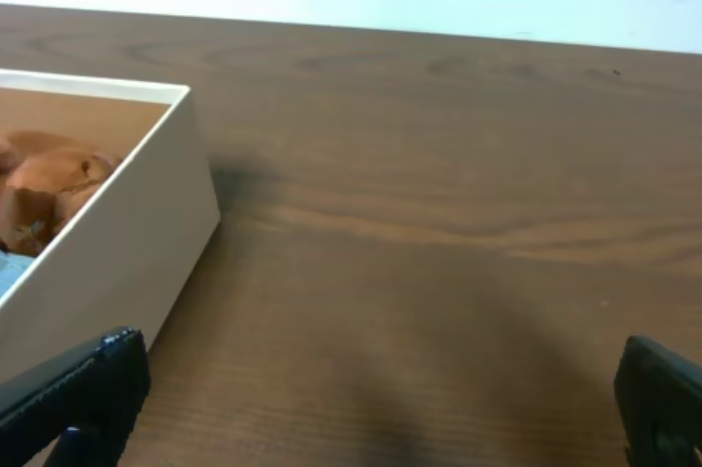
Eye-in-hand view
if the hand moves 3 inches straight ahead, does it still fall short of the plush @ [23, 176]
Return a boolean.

True

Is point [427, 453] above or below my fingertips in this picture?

In the picture, point [427, 453] is below the fingertips.

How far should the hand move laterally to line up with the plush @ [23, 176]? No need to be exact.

Approximately 0.17 meters left.

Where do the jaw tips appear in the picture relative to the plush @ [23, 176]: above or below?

The jaw tips appear below the plush @ [23, 176] in the picture.

